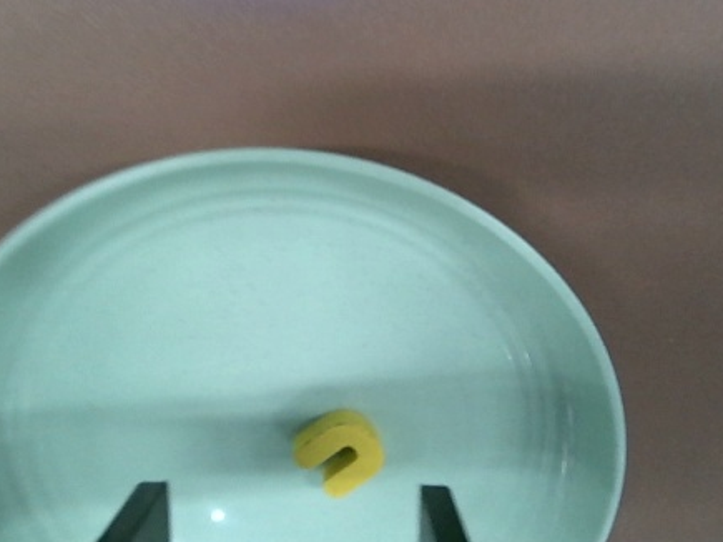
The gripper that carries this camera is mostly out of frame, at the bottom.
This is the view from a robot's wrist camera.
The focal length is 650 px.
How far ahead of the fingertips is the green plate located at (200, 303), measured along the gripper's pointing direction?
2.6 cm.
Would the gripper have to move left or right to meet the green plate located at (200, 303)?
Left.
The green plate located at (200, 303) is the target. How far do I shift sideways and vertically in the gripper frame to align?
Left: 2.9 cm, then up: 5.1 cm.
